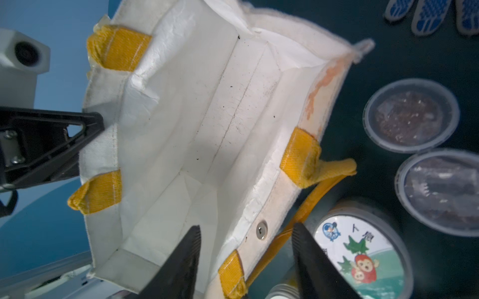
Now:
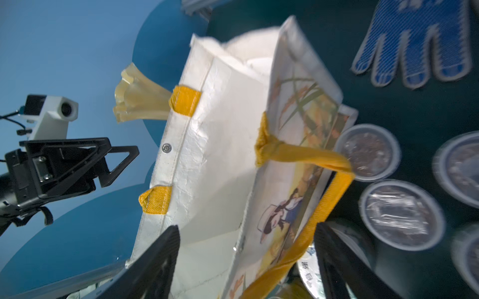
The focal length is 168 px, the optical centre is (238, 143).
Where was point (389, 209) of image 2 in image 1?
[438, 186]
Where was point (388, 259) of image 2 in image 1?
[417, 242]
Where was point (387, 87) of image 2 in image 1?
[433, 36]
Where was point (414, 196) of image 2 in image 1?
[475, 169]
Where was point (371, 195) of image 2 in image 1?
[413, 169]
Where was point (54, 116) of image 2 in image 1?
moved
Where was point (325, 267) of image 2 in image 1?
on the gripper
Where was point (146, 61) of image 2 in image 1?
hidden
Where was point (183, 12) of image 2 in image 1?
out of view
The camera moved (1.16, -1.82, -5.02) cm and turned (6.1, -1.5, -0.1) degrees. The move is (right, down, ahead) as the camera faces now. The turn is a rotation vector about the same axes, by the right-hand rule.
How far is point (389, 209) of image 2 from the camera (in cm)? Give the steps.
Same point in image 1: (438, 186)
Lens distortion: small
Corrected for the turn = (438, 186) rotated by (-6.1, 1.5, 0.1) degrees = (456, 208)
Parallax in x = 456 - 389 = 67 px
Pixels from centre = 456 - 238 = 218 px
Depth = (focal length * move right - pixels from centre * move ahead) / parallax = (168 * 1.16 - 218 * (-5.02)) / 67 = (194.88 - (-1094.36)) / 67 = 1289.24 / 67 = 19.2 cm
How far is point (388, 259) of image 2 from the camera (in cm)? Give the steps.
Same point in image 1: (417, 242)
Lens distortion: small, but non-square pixels can throw off triangulation
Depth: about 23.2 cm
